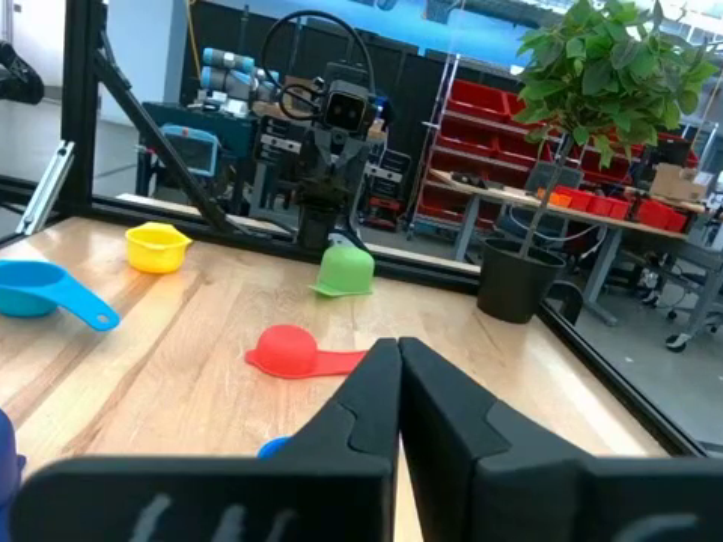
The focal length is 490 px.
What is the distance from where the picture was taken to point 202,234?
0.73 m

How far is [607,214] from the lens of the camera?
3320 millimetres

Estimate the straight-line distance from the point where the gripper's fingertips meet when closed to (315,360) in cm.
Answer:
36.0

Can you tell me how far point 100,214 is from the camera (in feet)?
2.35

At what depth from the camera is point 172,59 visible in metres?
4.44

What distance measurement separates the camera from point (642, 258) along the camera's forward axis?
3.80 m

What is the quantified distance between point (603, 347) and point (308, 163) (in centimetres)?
301.3

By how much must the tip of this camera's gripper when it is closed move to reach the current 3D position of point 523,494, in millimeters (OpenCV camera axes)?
(8, 1, -64)

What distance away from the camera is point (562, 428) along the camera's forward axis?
472 millimetres

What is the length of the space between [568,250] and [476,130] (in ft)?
4.04

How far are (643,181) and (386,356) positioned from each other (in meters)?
4.13

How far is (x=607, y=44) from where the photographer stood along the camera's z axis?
0.54 m

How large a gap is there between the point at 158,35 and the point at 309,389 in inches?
192.35

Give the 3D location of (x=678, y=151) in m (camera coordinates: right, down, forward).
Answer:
(2.315, -0.875, 3.621)

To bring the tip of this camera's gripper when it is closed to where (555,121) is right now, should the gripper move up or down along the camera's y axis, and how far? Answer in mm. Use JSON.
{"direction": "up", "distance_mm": 209}

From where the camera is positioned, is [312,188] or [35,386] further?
[312,188]

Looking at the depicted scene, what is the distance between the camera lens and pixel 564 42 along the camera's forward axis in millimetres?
567

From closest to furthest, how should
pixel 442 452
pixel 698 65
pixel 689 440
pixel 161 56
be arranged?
pixel 442 452
pixel 689 440
pixel 698 65
pixel 161 56

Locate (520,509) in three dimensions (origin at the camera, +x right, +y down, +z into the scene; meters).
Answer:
(0.015, 0.023, 0.046)

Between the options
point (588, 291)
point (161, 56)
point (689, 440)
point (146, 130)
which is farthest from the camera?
point (161, 56)

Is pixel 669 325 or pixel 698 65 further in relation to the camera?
pixel 669 325

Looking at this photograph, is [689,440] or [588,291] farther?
[588,291]

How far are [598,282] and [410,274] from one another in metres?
3.40

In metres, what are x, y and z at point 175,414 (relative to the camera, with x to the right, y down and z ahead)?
(-0.139, 0.107, 0.358)

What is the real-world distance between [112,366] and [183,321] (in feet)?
0.34

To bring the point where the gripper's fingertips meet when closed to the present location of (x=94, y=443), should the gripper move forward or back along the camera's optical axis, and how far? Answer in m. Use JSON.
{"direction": "forward", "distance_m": 0.204}

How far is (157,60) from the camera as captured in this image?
444.4 centimetres
